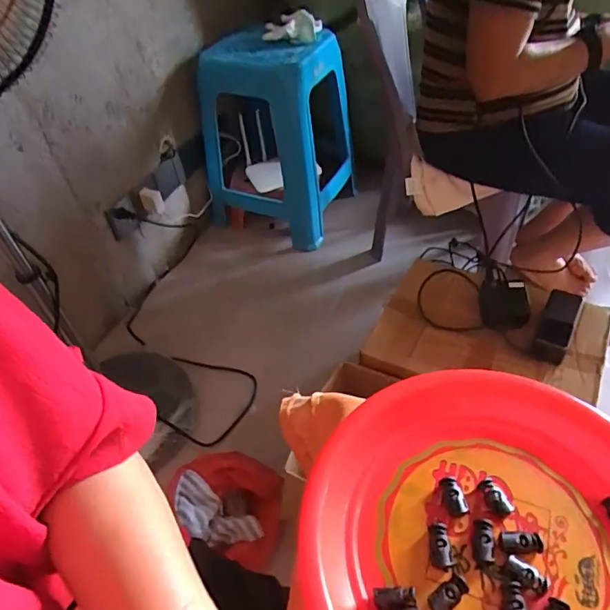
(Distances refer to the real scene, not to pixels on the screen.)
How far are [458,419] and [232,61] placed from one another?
0.96 metres

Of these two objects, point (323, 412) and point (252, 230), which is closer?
point (323, 412)

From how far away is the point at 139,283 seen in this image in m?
1.25

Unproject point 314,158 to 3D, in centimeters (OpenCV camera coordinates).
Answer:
(2.5, -40.1, 132.5)

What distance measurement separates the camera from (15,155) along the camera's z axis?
2.757ft

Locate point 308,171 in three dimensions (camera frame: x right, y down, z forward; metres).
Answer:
(0.010, -0.356, 1.293)

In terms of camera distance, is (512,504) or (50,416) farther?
(512,504)

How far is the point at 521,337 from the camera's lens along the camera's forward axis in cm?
84.9

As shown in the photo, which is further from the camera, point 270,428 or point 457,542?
point 270,428

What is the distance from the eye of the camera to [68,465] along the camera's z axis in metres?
0.29

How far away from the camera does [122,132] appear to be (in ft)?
3.12

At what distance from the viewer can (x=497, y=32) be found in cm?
84.4

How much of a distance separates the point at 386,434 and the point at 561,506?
0.13 meters

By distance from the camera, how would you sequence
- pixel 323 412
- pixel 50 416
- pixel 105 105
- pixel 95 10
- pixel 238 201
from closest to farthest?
pixel 50 416 < pixel 323 412 < pixel 95 10 < pixel 105 105 < pixel 238 201

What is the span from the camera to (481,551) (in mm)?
326

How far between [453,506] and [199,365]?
81.1cm

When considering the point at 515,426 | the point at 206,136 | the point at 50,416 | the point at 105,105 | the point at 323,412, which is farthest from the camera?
the point at 206,136

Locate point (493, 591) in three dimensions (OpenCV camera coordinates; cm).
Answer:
(12.3, 18.7, 31.6)

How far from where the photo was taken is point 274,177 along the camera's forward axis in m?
1.33

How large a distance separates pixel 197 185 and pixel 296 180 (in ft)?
0.90

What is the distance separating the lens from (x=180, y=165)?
4.084ft

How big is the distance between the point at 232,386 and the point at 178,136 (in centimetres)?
63.7

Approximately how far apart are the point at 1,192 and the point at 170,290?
1.535ft
